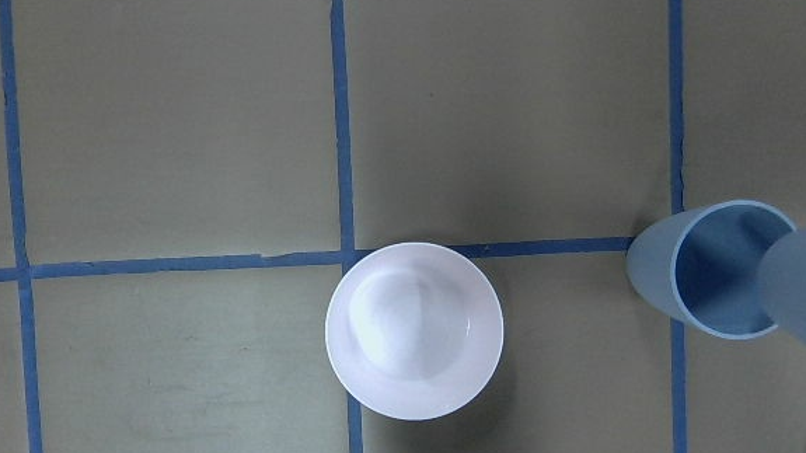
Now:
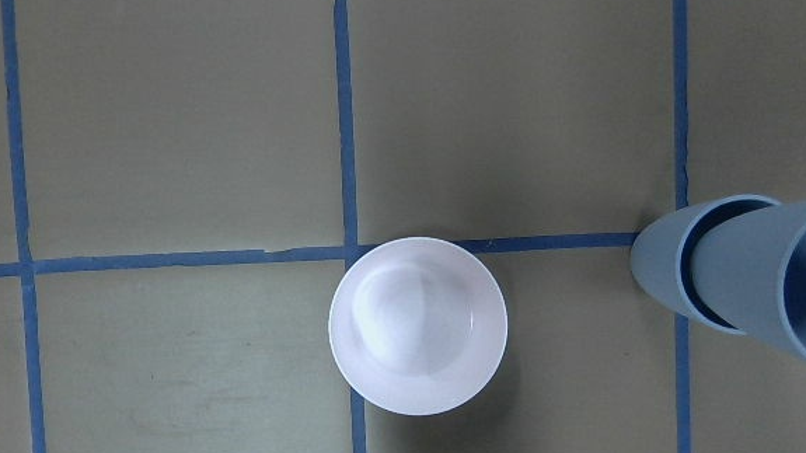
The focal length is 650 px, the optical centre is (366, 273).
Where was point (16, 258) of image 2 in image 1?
[12, 263]
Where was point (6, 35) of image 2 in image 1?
[3, 41]
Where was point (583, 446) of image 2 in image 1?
[580, 450]
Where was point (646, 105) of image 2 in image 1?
[642, 110]
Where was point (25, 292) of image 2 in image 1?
[23, 297]
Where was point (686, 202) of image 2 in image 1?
[681, 207]
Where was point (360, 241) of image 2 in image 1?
[357, 246]
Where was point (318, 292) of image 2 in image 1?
[315, 297]
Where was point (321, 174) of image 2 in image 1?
[318, 179]
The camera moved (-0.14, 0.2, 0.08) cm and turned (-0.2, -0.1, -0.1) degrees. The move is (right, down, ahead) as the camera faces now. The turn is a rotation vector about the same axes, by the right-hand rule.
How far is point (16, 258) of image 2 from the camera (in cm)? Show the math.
Same point in image 1: (12, 263)
Lens distortion: small
Without the rotation = (12, 263) rotated by (0.2, 0.1, 0.1) degrees = (13, 260)
Shift in x = 13 - 16 = -3 px, too small to triangulate
Depth by eye: about 47.9 cm
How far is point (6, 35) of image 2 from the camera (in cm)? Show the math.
Same point in image 1: (3, 41)
Lens distortion: small
Without the rotation = (3, 41) rotated by (0.2, 0.1, 0.1) degrees = (4, 38)
Shift in y = 38 - 35 = 3 px, too small to triangulate
Depth by eye: about 47.0 cm
